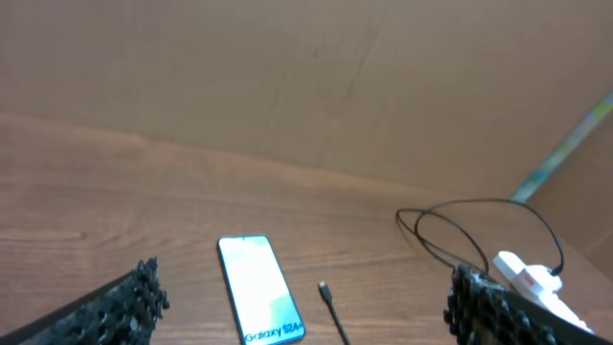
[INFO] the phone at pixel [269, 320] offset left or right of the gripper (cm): 4.3 left
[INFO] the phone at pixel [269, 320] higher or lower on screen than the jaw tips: lower
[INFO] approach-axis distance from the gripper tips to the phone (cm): 17.5
